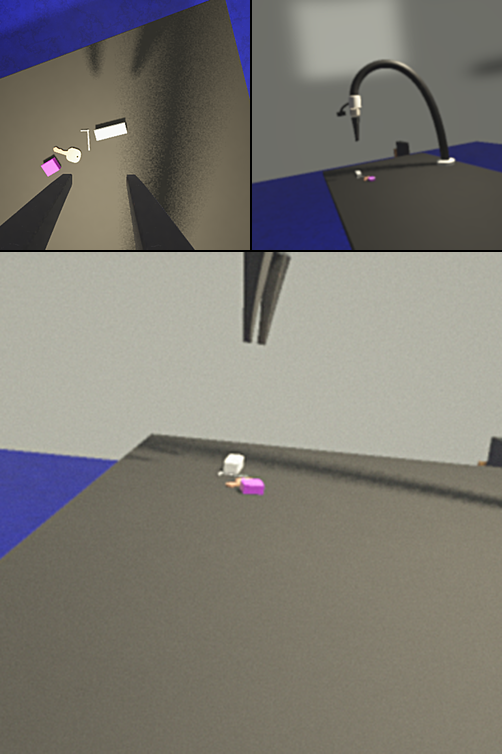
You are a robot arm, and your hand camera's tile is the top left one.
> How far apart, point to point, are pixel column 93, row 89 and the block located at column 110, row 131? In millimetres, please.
85 millimetres
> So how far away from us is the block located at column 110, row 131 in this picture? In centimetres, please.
29.9 centimetres
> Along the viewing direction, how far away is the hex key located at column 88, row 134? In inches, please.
12.2 inches
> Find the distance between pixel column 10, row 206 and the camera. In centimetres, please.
32.2 centimetres
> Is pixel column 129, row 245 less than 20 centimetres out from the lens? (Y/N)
N
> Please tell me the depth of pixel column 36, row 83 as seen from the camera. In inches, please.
11.6 inches
